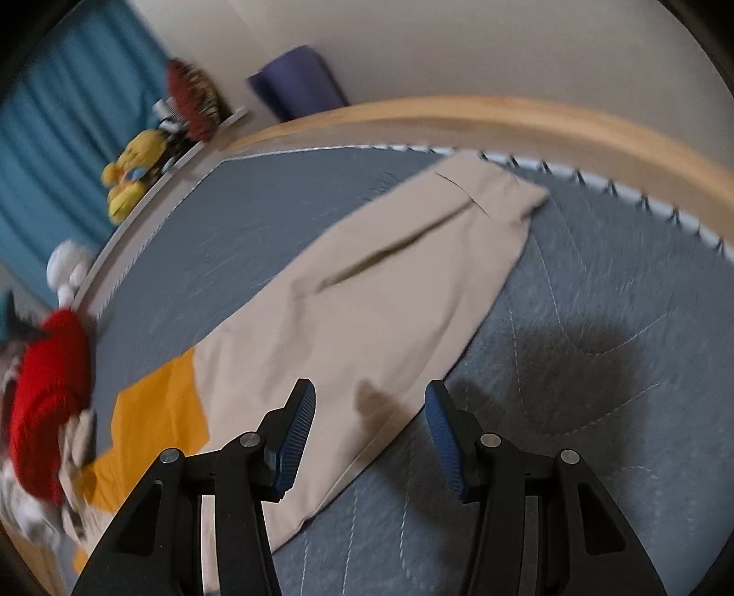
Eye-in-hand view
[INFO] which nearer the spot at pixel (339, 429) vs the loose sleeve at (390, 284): The spot at pixel (339, 429)
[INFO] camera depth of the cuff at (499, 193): 0.18 m
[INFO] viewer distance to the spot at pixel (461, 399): 0.14 m
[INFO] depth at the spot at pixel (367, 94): 0.69 m
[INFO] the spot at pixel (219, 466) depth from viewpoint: 0.06 m
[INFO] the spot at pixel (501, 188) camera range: 0.18 m
